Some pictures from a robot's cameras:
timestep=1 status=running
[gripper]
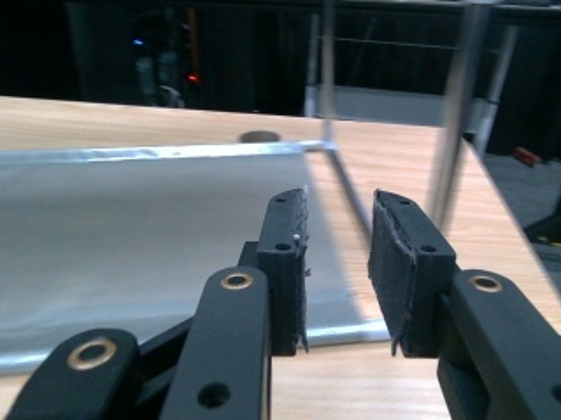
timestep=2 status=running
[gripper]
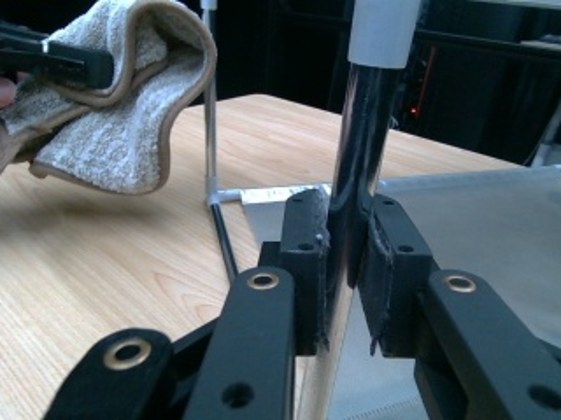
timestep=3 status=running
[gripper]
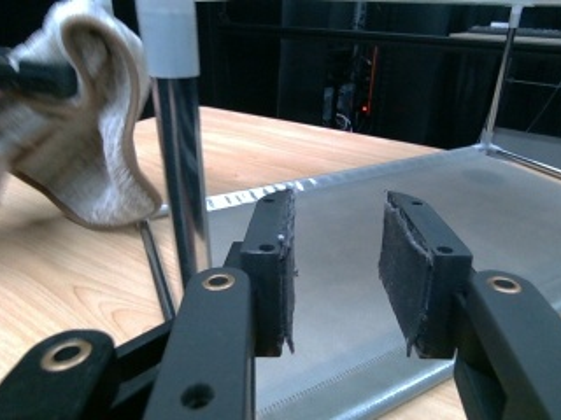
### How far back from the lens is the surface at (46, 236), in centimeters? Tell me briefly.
The depth is 35.1 centimeters.

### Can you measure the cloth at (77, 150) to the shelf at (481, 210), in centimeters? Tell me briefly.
Straight line: 38.9 centimeters.

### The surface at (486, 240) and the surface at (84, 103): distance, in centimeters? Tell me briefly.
35.8 centimeters

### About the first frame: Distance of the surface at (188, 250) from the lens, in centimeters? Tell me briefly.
About 28.0 centimeters from the camera.

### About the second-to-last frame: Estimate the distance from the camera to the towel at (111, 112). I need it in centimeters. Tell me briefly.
I'd say 29.4 centimeters.

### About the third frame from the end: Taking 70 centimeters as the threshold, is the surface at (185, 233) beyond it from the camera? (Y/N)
N

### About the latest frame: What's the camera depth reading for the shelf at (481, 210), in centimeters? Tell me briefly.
About 38.0 centimeters from the camera.

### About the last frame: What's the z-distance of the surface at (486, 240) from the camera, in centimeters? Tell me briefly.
I'd estimate 33.0 centimeters.

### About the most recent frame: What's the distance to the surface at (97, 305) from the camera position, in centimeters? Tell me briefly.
Looks like 27.1 centimeters.

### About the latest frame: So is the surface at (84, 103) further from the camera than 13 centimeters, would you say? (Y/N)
Y

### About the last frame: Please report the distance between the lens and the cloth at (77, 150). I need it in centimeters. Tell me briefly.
Approximately 34.3 centimeters.

